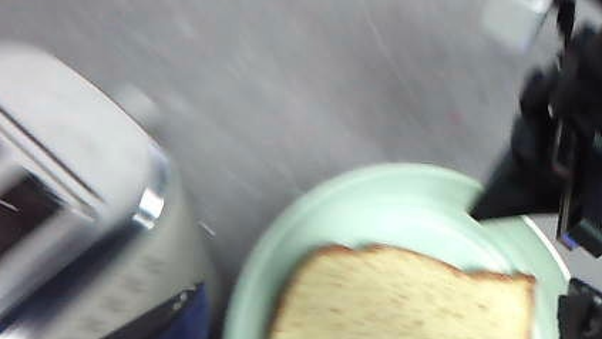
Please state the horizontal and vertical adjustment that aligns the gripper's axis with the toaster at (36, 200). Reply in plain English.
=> Shift 17.0 cm left and 5.2 cm down.
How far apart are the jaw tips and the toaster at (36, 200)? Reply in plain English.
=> The toaster at (36, 200) is 25.0 cm away.
